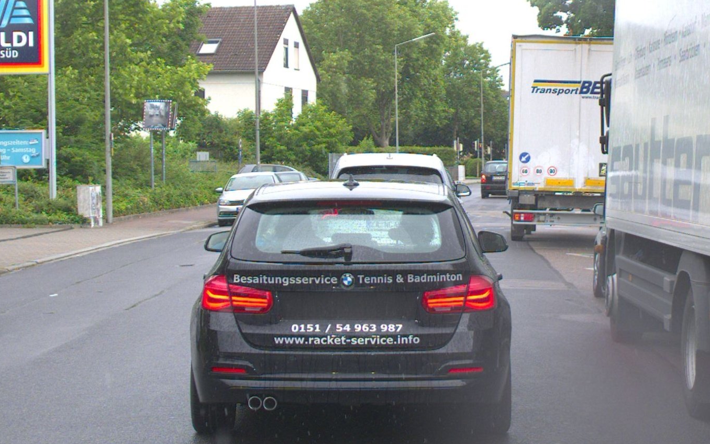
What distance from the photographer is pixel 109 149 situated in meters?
51.4

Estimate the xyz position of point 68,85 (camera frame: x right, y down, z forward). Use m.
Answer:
(-7.20, -3.40, 45.06)

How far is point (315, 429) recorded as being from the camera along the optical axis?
9275 millimetres

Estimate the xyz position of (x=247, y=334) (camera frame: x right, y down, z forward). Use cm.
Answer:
(-55, 57, 913)

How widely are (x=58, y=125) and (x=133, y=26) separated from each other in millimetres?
13355

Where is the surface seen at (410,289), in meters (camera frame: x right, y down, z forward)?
(0.28, 0.34, 9.07)

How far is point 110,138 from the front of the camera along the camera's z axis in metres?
53.2

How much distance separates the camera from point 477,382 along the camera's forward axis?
9.12m

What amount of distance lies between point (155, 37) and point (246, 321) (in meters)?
55.3

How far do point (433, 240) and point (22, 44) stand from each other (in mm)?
36865

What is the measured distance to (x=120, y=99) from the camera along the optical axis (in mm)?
54562

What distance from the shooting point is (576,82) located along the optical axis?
32184 millimetres

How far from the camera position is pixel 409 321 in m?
9.12

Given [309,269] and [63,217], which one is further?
[63,217]

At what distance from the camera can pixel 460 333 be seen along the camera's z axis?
358 inches

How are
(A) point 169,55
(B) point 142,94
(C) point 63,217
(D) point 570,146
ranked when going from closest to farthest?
(D) point 570,146 < (C) point 63,217 < (B) point 142,94 < (A) point 169,55

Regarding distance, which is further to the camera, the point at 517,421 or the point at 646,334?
the point at 646,334

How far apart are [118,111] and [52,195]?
7138 mm

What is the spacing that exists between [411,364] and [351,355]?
30cm

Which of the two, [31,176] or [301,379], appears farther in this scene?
[31,176]

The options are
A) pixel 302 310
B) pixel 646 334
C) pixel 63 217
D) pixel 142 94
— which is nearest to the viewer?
pixel 302 310

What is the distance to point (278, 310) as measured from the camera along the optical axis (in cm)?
915

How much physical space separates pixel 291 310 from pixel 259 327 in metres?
0.20
